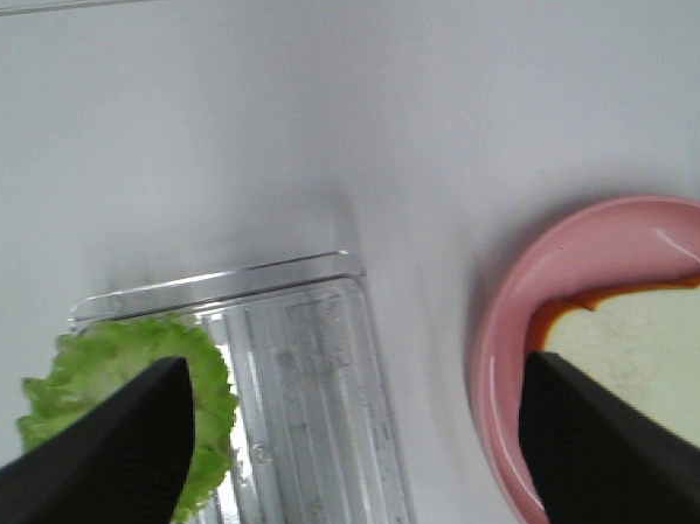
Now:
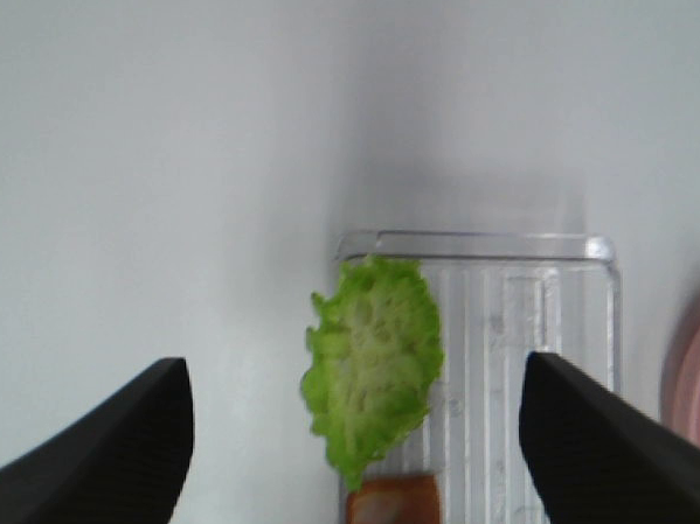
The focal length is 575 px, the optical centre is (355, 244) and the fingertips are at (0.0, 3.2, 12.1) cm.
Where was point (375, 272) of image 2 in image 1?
[111, 338]
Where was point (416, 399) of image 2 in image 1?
[215, 456]
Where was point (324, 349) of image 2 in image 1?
[50, 433]
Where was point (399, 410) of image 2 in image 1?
[197, 472]
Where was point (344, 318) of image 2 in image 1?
[88, 393]
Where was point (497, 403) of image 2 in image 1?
[303, 439]
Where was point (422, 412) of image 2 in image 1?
[224, 467]
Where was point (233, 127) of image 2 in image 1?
out of view
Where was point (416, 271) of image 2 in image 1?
[177, 323]
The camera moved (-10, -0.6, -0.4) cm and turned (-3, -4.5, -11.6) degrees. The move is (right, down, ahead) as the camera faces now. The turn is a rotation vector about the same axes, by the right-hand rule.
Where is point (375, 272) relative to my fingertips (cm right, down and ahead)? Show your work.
Match in image 1: (111, 338)
Lens distortion: small
Corrected for the turn = (111, 338) rotated by (3, 4.5, 11.6) degrees = (153, 261)
Parallax in x = 153 - 375 = -222 px
Pixels from centre = 153 - 355 = -202 px
Depth = (focal length × move right - pixels from centre × move ahead) / parallax = (575 × (-10) - (-202) × (-0.4)) / (-222) = (-5750 - 80.8) / (-222) = -5830.8 / (-222) = 26.3 cm
Right of the camera = (x - centre x) × depth / focal length = (375 - 355) × 26.3 / 575 = 0.9 cm
Down from the camera = (y - centre y) × depth / focal length = (272 - 244) × 26.3 / 575 = 1.3 cm
Offset = (right, down, depth) - fingertips = (0.9, 1.3, 26.3) - (0.0, 3.2, 12.1) = (0.9, -1.9, 14.2) cm
Would the fingertips close on that exact spot? no
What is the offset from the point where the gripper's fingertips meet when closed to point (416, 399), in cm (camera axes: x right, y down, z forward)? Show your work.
Match in image 1: (215, 456)
Lens distortion: small
Corrected for the turn = (215, 456) rotated by (3, 4.5, 11.6) degrees = (228, 392)
Parallax in x = 228 - 416 = -188 px
Pixels from centre = 228 - 355 = -127 px
Depth = (focal length × move right - pixels from centre × move ahead) / parallax = (575 × (-10) - (-127) × (-0.4)) / (-188) = (-5750 - 50.8) / (-188) = -5800.8 / (-188) = 30.9 cm
Right of the camera = (x - centre x) × depth / focal length = (416 - 355) × 30.9 / 575 = 3.3 cm
Down from the camera = (y - centre y) × depth / focal length = (399 - 244) × 30.9 / 575 = 8.3 cm
Offset = (right, down, depth) - fingertips = (3.3, 8.3, 30.9) - (0.0, 3.2, 12.1) = (3.3, 5.1, 18.8) cm
Would the fingertips close on that exact spot? no
